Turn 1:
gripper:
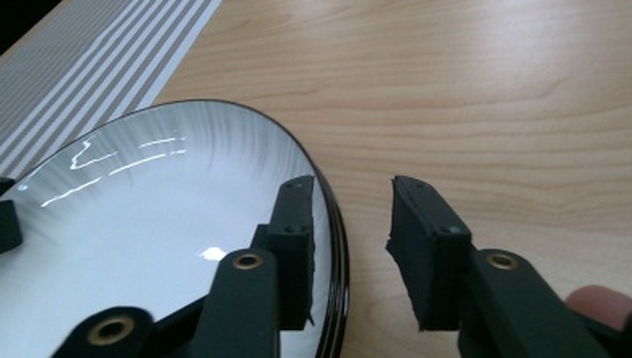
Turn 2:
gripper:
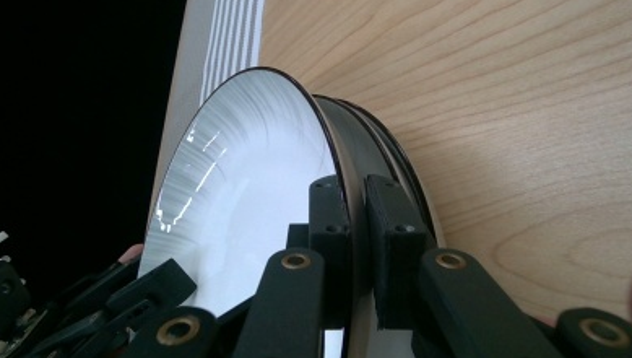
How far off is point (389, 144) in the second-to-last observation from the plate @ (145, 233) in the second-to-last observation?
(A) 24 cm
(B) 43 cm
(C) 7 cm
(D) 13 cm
(D) 13 cm
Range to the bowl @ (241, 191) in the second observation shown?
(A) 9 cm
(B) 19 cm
(B) 19 cm
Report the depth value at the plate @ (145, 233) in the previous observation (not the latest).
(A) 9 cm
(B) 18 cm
(B) 18 cm
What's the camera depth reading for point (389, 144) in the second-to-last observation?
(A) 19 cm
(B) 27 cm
(A) 19 cm
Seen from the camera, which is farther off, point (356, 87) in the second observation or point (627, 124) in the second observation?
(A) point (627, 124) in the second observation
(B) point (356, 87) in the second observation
(B) point (356, 87) in the second observation
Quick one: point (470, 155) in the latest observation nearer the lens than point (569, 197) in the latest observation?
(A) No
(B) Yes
(A) No
